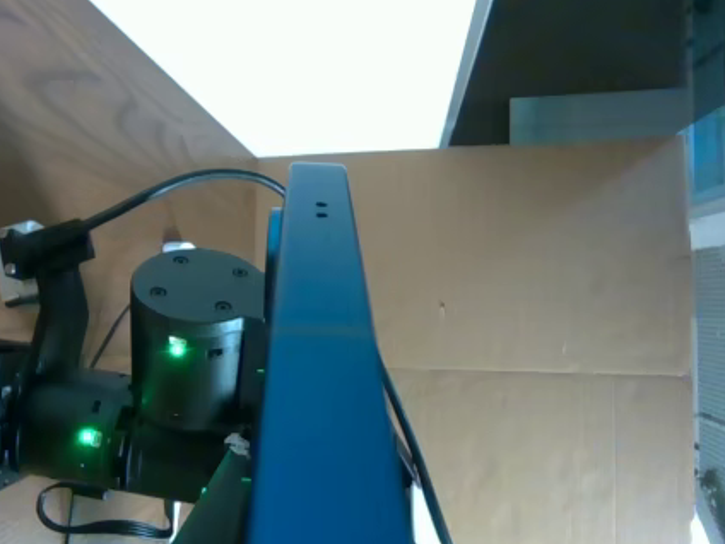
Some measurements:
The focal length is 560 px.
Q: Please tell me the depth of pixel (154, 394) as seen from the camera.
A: 220 mm
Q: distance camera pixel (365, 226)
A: 1066 mm
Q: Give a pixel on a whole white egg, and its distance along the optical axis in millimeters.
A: I don't see the whole white egg anywhere in the frame.
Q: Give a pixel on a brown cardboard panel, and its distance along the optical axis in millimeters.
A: (551, 313), 1031 mm
